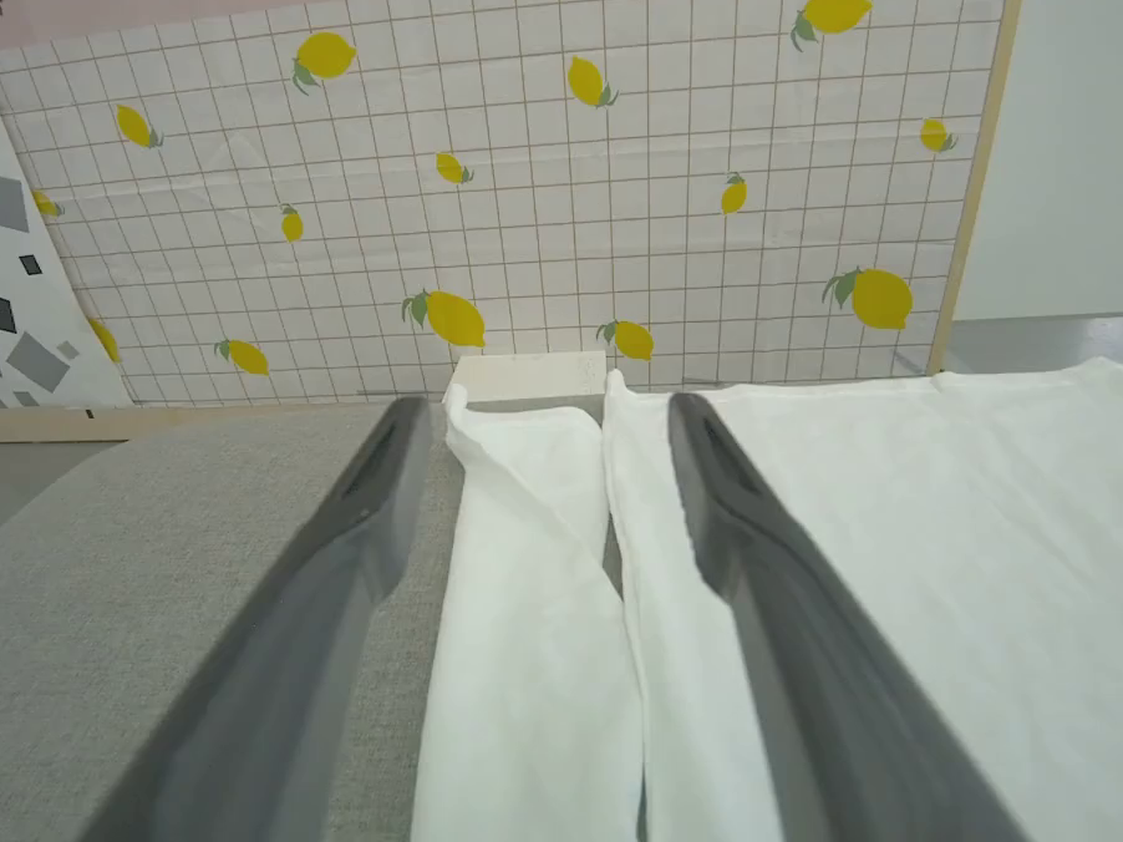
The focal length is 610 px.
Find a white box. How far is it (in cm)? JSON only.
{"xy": [529, 371], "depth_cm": 86.7}
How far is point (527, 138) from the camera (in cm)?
76.3
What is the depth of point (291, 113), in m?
0.769
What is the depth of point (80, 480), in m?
0.365
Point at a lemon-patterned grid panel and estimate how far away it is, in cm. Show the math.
Location: (502, 182)
Edges: (54, 224), (977, 156)
Size in pixels = sqrt((977 - 54)**2 + (224 - 156)**2) = 926 px
Real size ~ 124.3 cm
Distance = focal length * real size / size in pixels = 610 * 124.3 / 926 = 81.9 cm
